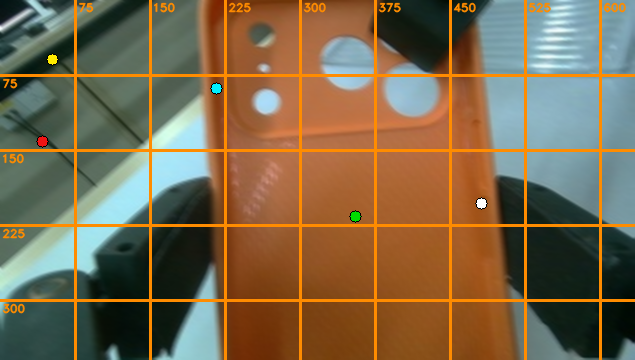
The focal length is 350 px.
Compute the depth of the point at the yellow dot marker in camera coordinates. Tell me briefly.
111.6 cm or so.
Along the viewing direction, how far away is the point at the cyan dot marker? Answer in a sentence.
The camera is 8.7 cm from the point at the cyan dot marker.
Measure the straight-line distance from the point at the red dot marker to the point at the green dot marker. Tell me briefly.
142.3 cm
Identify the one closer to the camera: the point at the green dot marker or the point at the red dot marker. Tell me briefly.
Going with the point at the green dot marker.
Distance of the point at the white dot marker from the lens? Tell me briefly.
Maybe 8.9 cm.
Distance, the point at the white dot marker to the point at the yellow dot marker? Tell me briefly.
Approximately 141.7 cm.
